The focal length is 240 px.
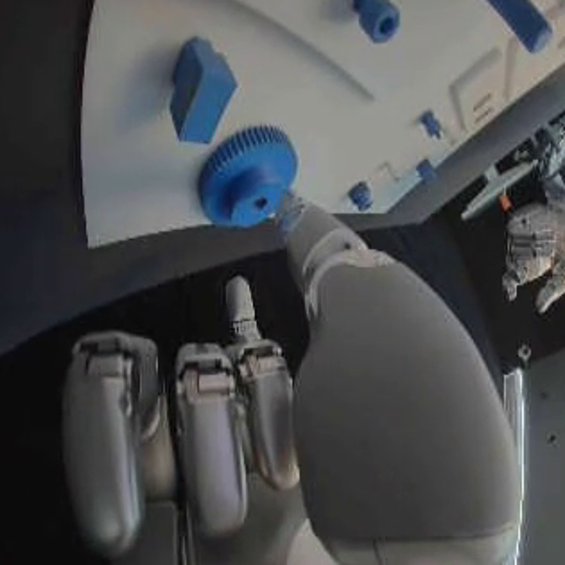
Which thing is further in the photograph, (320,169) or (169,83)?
(320,169)

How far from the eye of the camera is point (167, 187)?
0.115 metres

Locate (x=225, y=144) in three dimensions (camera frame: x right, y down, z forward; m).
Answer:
(-0.029, -0.055, 0.112)

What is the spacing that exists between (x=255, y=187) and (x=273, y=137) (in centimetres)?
2.3

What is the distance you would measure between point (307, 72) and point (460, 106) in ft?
0.546

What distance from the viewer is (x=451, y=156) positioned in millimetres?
287

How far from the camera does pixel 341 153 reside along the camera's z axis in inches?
6.73

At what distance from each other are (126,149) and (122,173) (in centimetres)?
1.0

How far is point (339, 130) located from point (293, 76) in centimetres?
5.9

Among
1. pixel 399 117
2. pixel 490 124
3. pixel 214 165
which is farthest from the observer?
pixel 490 124

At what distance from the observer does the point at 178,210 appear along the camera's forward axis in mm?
134

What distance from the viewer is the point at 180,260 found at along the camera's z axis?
0.190 metres

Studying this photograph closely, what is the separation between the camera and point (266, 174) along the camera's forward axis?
0.124 m

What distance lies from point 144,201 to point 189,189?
0.025 meters

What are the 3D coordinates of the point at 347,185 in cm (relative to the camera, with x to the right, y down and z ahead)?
(6.1, -7.6, 22.2)

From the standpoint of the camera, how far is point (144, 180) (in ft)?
0.336

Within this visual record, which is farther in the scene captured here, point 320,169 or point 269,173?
point 320,169

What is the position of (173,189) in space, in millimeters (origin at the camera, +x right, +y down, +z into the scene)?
(-58, -40, 118)

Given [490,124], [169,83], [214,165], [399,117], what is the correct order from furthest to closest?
[490,124]
[399,117]
[214,165]
[169,83]

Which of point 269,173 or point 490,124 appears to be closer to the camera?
point 269,173

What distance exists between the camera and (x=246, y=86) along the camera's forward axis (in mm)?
92

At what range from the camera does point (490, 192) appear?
110.7 cm
